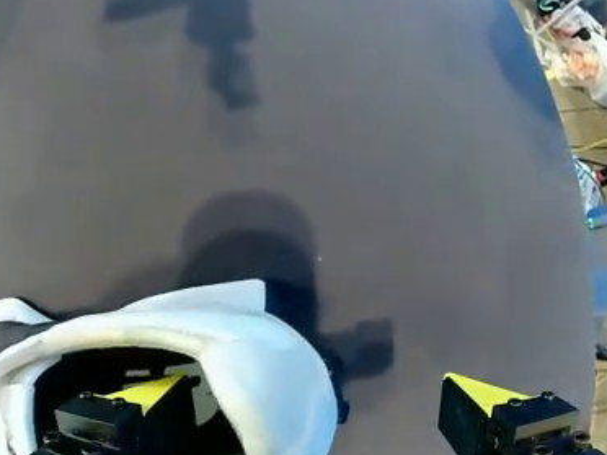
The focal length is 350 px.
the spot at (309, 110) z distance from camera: 8.0 in.
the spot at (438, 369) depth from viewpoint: 7.3 in.
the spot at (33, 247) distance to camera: 6.4 in.
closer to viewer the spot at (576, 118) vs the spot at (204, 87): The spot at (204, 87).
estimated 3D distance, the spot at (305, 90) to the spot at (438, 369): 7.5 in.
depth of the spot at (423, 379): 7.2 in.
